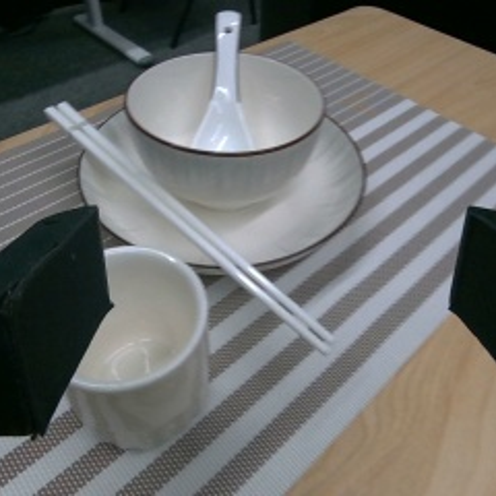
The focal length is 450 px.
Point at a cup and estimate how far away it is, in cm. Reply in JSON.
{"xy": [137, 387], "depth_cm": 15.2}
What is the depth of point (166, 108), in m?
0.29
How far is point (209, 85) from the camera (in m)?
0.30
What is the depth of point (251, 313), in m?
0.25
